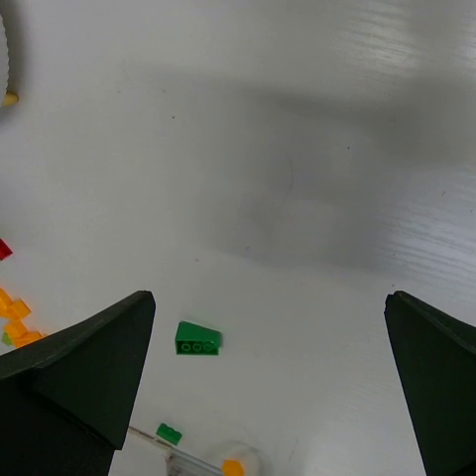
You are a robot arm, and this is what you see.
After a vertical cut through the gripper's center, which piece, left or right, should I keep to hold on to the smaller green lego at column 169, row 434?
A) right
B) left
B)
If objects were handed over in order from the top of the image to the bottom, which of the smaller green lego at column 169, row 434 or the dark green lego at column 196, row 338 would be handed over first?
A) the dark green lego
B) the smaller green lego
A)
